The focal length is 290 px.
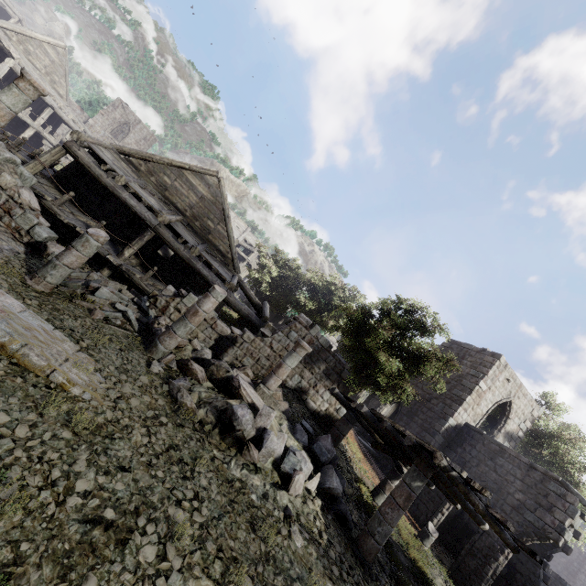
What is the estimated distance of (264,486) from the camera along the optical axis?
6.66 meters

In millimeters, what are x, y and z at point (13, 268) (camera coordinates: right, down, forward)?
(-7291, -632, 7637)

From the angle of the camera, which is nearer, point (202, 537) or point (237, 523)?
point (202, 537)

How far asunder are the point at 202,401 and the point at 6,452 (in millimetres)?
4375

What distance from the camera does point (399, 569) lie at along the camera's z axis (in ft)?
29.0

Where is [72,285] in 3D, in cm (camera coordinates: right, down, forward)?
(-675, -24, 898)

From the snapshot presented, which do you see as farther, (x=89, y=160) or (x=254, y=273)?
(x=254, y=273)

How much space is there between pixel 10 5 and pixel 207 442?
176 feet

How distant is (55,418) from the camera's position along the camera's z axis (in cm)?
474

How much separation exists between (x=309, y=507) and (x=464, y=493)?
4128 mm

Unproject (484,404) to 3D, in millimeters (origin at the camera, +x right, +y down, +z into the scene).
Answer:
(11836, 6864, 18078)

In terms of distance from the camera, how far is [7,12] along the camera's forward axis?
3341 cm

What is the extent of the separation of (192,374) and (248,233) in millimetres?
30080

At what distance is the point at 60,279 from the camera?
26.1ft

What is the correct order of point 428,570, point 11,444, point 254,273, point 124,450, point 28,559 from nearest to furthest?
1. point 28,559
2. point 11,444
3. point 124,450
4. point 428,570
5. point 254,273

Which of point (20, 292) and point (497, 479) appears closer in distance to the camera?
point (20, 292)

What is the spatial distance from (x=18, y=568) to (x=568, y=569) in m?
53.5

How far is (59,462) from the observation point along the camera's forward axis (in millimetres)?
4195

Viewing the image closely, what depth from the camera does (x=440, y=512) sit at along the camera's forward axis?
15305 mm

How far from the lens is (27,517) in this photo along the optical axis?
3430mm

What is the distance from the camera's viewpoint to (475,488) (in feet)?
23.9

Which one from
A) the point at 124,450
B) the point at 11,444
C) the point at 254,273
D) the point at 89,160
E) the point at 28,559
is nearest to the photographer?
the point at 28,559

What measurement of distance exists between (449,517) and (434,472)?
43.1 feet
